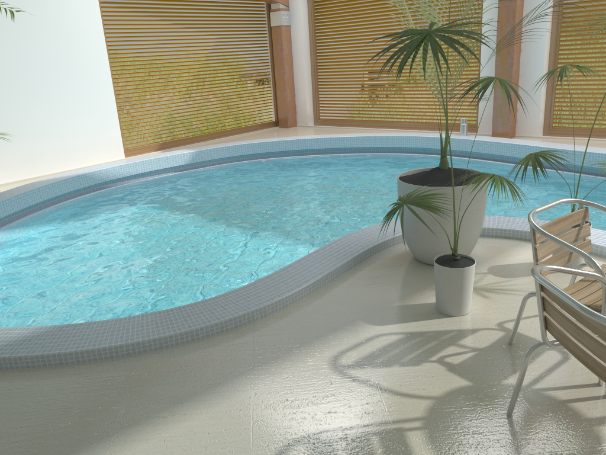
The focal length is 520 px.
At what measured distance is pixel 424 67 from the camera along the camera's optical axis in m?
2.46

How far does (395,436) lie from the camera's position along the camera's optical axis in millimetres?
2246

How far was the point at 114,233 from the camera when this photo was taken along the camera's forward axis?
19.9 feet

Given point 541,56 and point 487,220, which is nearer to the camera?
point 487,220

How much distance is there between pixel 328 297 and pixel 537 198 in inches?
156

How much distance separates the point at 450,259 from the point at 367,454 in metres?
1.42

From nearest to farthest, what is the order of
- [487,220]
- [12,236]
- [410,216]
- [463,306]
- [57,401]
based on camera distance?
[57,401], [463,306], [410,216], [487,220], [12,236]

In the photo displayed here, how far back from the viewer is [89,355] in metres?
2.96

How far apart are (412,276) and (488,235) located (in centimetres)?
109

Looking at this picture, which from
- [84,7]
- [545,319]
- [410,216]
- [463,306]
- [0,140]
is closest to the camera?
[545,319]

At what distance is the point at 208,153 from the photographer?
30.9 ft

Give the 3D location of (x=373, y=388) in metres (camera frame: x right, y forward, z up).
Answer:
(0.34, 2.58, -0.79)

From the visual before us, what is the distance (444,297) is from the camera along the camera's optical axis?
3190 millimetres

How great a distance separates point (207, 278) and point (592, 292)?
10.1 feet

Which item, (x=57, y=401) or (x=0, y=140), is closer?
(x=57, y=401)

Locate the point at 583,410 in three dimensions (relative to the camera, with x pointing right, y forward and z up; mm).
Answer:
(1244, 2329, -810)

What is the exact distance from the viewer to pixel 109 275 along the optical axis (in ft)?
16.0

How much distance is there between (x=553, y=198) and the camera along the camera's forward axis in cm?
634

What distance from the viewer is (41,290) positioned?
4631 mm

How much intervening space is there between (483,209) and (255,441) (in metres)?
2.39

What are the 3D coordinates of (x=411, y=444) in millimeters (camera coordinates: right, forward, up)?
(452, 2198, -906)

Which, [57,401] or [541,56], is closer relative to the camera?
[57,401]

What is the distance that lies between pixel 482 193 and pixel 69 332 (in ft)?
9.43
